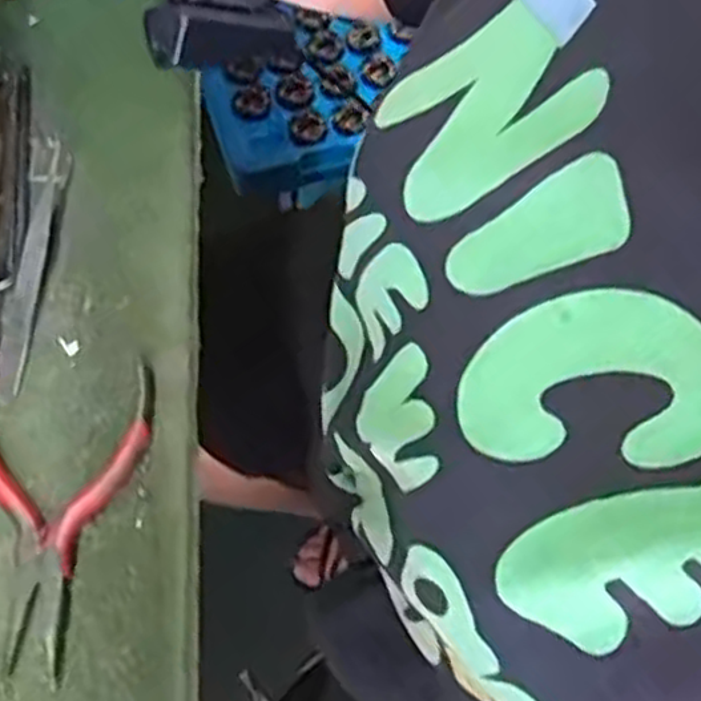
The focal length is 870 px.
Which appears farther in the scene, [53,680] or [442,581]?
[53,680]

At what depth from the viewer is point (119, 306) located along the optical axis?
1.266 ft

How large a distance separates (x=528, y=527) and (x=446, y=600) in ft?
0.143

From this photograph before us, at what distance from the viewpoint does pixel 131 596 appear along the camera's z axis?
13.40 inches

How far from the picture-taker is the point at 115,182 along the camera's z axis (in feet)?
1.336

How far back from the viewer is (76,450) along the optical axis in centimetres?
36.2

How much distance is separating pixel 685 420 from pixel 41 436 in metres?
0.260

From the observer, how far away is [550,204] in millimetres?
246

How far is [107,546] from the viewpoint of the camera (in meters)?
0.346

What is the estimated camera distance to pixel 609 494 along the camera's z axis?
0.223 metres

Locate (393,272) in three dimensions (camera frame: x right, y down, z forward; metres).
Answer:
(0.015, -0.028, 0.306)

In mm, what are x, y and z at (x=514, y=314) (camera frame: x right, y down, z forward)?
(49, -11, 258)

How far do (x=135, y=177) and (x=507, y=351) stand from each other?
0.736 feet

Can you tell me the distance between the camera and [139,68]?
16.76 inches

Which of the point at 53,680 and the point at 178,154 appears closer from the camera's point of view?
the point at 53,680

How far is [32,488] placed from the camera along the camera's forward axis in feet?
1.163

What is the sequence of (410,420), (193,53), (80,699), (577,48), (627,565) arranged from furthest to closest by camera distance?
1. (193,53)
2. (80,699)
3. (410,420)
4. (577,48)
5. (627,565)

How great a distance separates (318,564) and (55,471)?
565 mm

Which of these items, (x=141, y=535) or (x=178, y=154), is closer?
(x=141, y=535)

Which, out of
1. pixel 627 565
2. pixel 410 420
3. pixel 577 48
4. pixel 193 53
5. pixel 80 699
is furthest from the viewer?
pixel 193 53

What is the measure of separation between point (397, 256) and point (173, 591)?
0.159 metres

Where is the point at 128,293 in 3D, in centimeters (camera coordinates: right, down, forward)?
(-9.9, -2.6, 38.8)

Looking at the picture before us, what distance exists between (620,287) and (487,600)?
0.324ft
